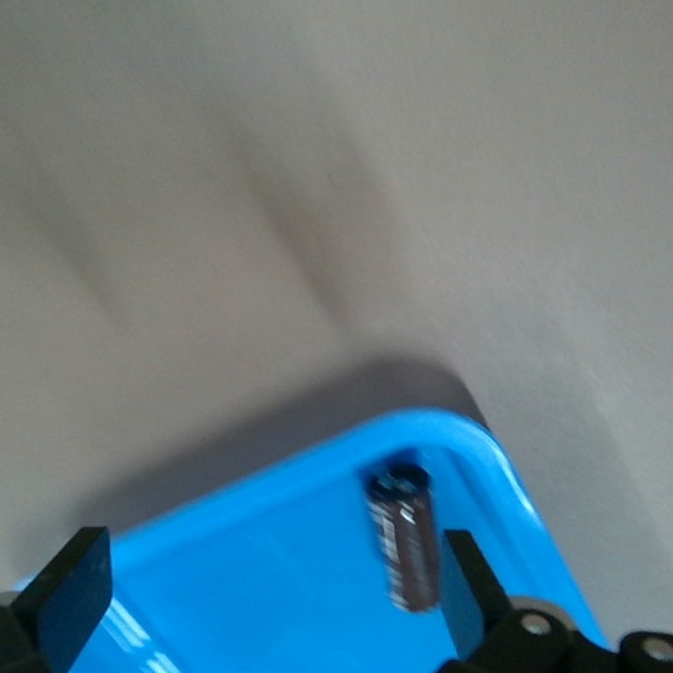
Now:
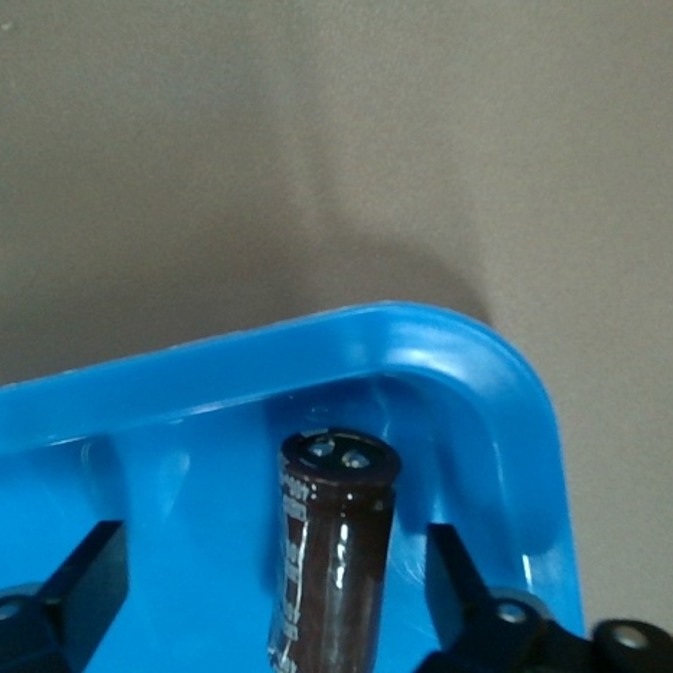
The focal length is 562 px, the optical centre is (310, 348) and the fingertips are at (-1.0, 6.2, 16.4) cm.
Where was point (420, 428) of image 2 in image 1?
[440, 455]
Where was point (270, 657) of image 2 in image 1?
[390, 598]
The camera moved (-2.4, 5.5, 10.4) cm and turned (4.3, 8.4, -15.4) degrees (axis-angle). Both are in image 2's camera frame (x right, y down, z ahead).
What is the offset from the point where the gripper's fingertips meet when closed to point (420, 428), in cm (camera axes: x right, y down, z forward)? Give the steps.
Same point in image 1: (440, 455)
Lens distortion: small
Without the rotation = (440, 455) rotated by (-4.3, -8.4, 15.4) degrees = (320, 516)
Disparity in x = 320 - 420 = -100 px
Pixels from centre = 320 - 310 = 10 px
Depth = (focal length · move right - pixels from centre · move ahead) / disparity = (562 · (-2.4) - 10 · 10.4) / (-100) = (-1348.8 - 104) / (-100) = -1452.8 / (-100) = 14.5 cm
Right of the camera = (x - centre x) · depth / focal length = (420 - 310) · 14.5 / 562 = 2.8 cm
Down from the camera = (y - centre y) · depth / focal length = (428 - 348) · 14.5 / 562 = 2.1 cm
Offset = (right, down, depth) - fingertips = (2.8, 2.1, 14.5) - (-1.0, 6.2, 16.4) = (3.8, -4.1, -1.9) cm
Is that point where the fingertips would close? no
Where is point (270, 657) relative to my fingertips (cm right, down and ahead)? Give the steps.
Same point in image 1: (390, 598)
Lens distortion: small
Without the rotation = (390, 598) rotated by (-4.3, -8.4, 15.4) degrees = (232, 651)
Disparity in x = 232 - 270 = -38 px
Pixels from centre = 232 - 310 = -78 px
Depth = (focal length · move right - pixels from centre · move ahead) / disparity = (562 · (-2.4) - (-78) · 10.4) / (-38) = (-1348.8 - (-811.2)) / (-38) = -537.6 / (-38) = 14.1 cm
Right of the camera = (x - centre x) · depth / focal length = (270 - 310) · 14.1 / 562 = -1.0 cm
Down from the camera = (y - centre y) · depth / focal length = (657 - 348) · 14.1 / 562 = 7.8 cm
Offset = (right, down, depth) - fingertips = (-1.0, 7.8, 14.1) - (-1.0, 6.2, 16.4) = (0.0, 1.6, -2.3) cm
Is that point where the fingertips would close? maybe
